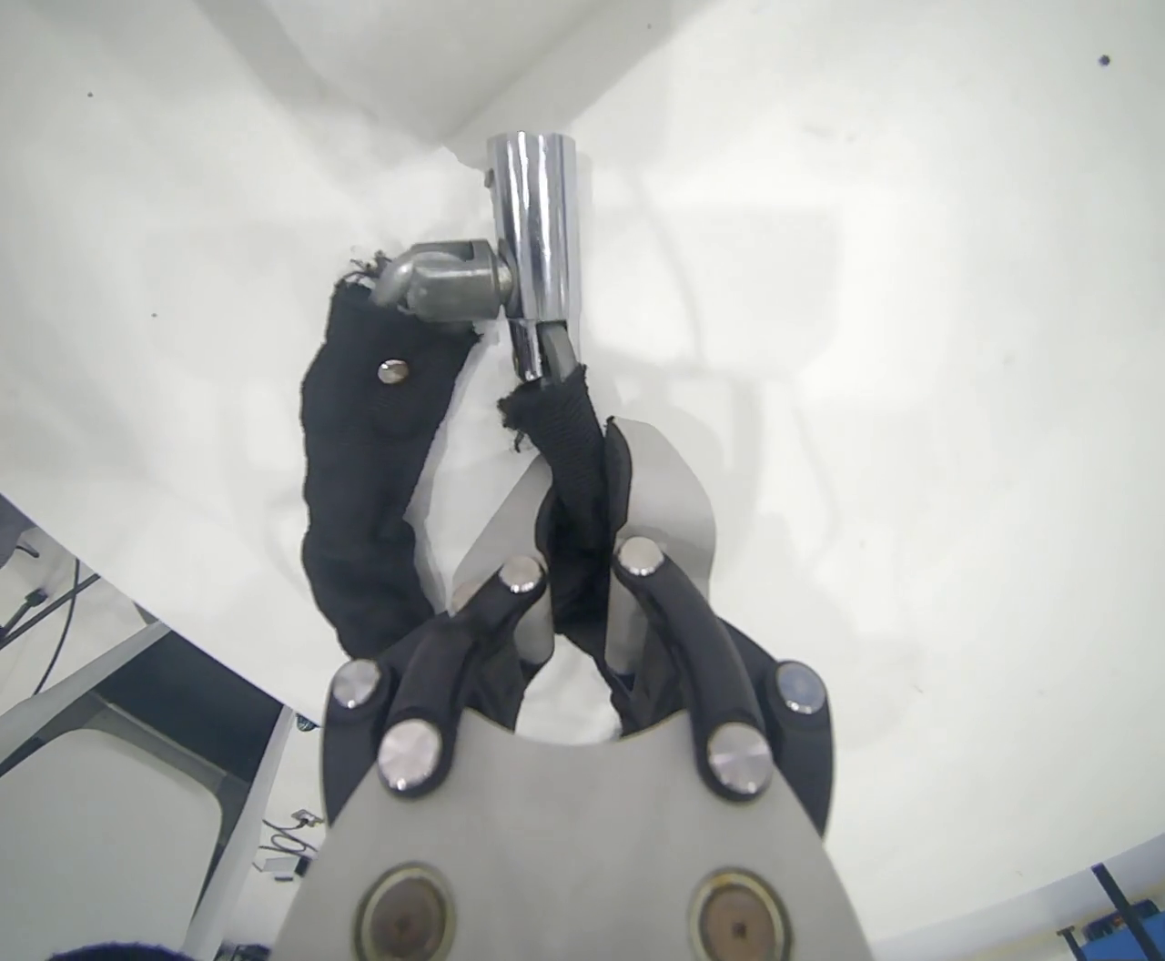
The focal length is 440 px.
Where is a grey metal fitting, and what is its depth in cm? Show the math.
Pixel: (450, 278)
Endpoints: (373, 287), (516, 279)
Size in the image = sqrt((516 - 373)^2 + (287 - 279)^2) = 143 px
Real size: about 3.0 cm
Depth = focal length * real size / size in the image = 440 * 3.0 / 143 = 9.2 cm
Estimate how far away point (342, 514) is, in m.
0.122
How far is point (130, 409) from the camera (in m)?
0.130
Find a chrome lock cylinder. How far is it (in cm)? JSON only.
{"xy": [536, 227], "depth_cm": 8.6}
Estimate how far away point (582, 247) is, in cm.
10.6
